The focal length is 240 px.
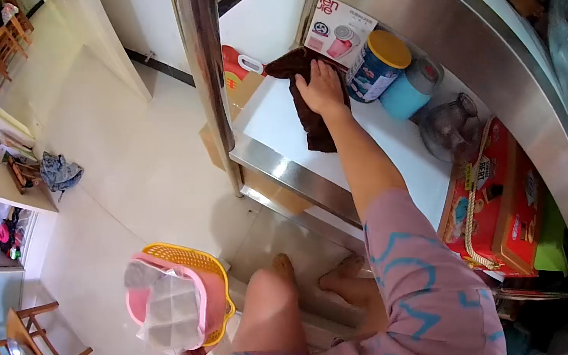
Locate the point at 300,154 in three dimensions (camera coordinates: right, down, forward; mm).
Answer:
(33, -46, 474)

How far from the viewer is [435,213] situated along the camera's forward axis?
1.633 ft

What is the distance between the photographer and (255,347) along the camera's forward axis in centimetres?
43.6

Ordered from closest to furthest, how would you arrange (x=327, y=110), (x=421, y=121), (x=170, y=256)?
(x=170, y=256) < (x=327, y=110) < (x=421, y=121)

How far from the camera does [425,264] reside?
0.636 ft

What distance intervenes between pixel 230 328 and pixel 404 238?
447mm

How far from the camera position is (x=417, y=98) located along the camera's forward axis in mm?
467

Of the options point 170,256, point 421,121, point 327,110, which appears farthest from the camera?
point 421,121

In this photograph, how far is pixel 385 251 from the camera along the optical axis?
239 mm

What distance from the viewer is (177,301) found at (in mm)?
350

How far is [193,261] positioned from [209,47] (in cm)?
35.1

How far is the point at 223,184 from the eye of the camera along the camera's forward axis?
3.253ft

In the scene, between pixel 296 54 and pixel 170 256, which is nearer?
pixel 170 256

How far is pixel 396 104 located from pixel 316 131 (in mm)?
234

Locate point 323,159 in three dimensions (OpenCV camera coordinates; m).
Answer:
(0.079, -0.036, 0.473)

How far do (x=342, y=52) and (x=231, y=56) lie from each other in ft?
1.42

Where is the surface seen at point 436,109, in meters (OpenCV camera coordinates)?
(0.358, -0.157, 0.452)

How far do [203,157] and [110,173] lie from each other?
0.53m

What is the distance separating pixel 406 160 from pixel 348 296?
0.46 metres

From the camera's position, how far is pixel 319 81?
493 mm

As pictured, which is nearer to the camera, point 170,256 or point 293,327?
point 170,256

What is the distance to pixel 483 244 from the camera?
317 mm
